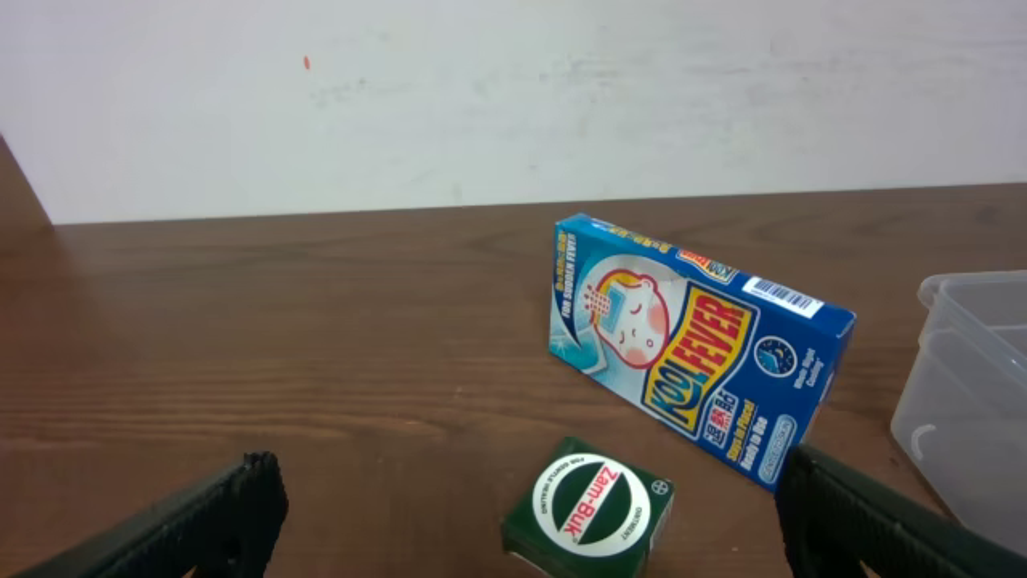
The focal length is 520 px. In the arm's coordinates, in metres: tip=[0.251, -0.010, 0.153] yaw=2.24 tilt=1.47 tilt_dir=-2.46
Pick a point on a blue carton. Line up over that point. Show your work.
Blue carton: pixel (697, 337)
Going straight down, the gripper lands: below the picture
Error right in the picture ~ 0.096 m
Error up in the picture ~ 0.165 m
Picture right, in the arm's axes = (cos(yaw), sin(yaw)) = (cos(2.24), sin(2.24)) = (-0.620, 0.784)
Picture up, in the arm's axes = (-sin(yaw), cos(yaw)) = (-0.784, -0.620)
Move = error right * picture right + error up * picture up = 0.096 * (-0.620, 0.784) + 0.165 * (-0.784, -0.620) = (-0.189, -0.027) m
Target = tip + move = (0.251, -0.010) + (-0.189, -0.027) = (0.062, -0.037) m
Length of the move = sqrt((-0.189)**2 + (-0.027)**2) = 0.191 m
Lined up before moving (within 0.02 m)? 0.191 >= 0.02, so no
